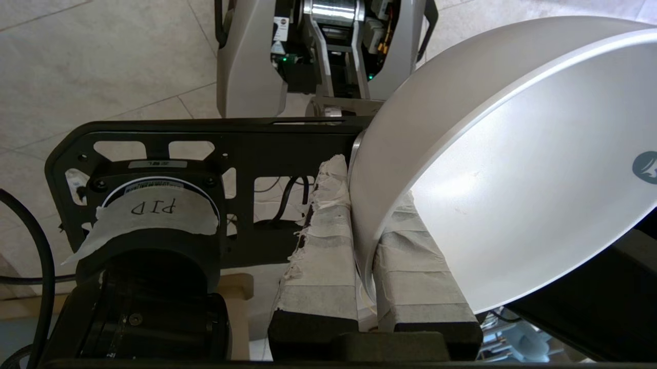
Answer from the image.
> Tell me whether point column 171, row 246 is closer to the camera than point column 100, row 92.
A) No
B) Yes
B)
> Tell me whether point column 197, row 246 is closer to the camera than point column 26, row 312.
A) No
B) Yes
B)
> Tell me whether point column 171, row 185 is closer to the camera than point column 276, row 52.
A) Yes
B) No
A)
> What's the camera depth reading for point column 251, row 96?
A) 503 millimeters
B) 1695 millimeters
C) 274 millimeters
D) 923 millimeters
D)
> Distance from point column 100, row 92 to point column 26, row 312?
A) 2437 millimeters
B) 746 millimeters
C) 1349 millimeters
C)
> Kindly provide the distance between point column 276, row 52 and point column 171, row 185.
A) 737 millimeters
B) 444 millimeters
A)
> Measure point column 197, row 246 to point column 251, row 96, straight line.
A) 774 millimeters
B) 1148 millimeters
A)
